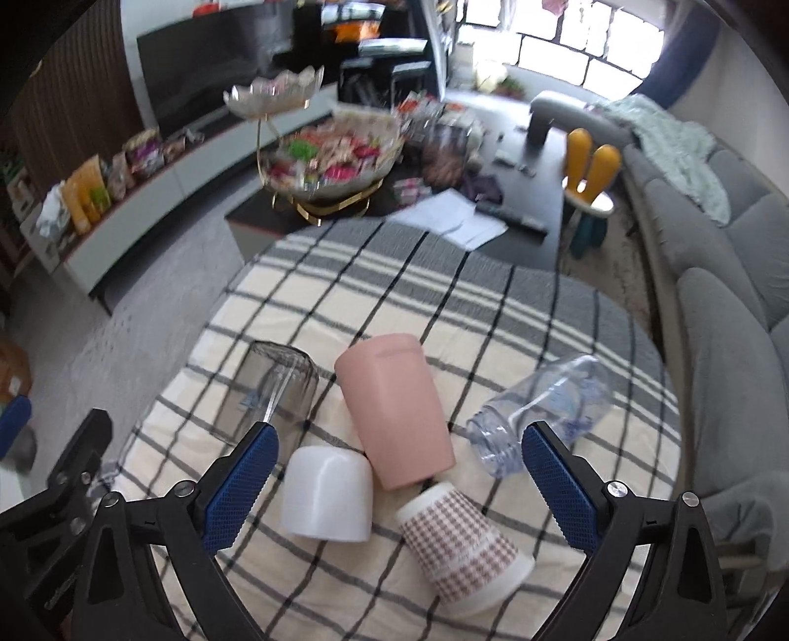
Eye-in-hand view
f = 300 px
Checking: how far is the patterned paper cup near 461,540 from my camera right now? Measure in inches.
That's 6.2 inches.
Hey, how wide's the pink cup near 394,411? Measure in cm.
I'd put it at 6.7 centimeters.
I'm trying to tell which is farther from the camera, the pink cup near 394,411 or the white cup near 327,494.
The pink cup.
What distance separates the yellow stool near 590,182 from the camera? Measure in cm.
It's about 84.8 centimeters away.
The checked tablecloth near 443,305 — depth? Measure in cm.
The camera is 32.2 centimeters from the checked tablecloth near 443,305.
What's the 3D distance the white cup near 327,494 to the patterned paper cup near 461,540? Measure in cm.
Roughly 9.0 centimeters.
